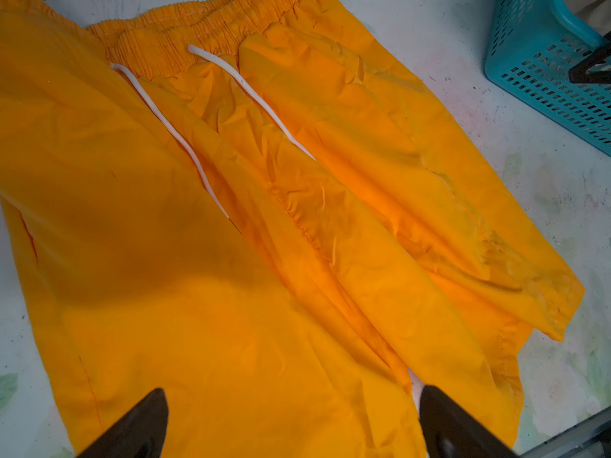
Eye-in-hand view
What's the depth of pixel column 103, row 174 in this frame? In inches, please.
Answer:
7.3 in.
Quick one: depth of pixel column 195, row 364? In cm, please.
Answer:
19.4 cm.
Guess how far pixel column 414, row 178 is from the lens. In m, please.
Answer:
0.280 m.
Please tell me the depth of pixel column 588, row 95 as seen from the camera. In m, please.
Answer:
0.370 m.
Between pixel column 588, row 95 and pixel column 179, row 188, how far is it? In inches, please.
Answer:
20.3 in.
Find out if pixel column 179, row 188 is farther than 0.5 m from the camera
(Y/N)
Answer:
N.
